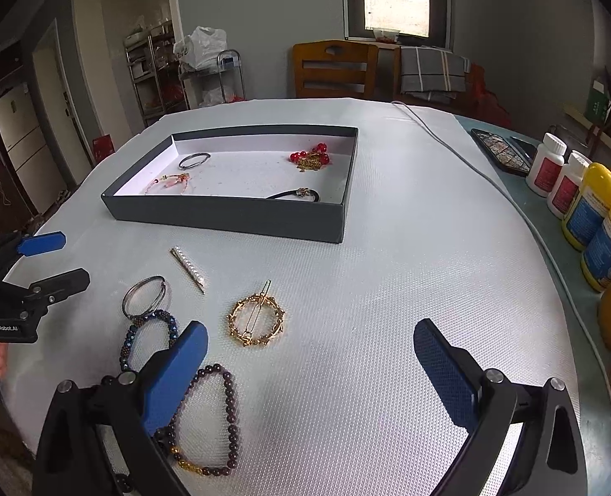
Question: Is point [210, 297] in excess of 3 inches from the lens?
Answer: Yes

Question: Camera-to-point [443, 413] range?
Answer: Around 4.5 inches

Question: How far is point [267, 72] beyond point [136, 363] as seen from the camera?
Answer: Around 38.3 inches

Question: Is point [406, 187] in excess of 7.6 inches from the lens?
Answer: Yes

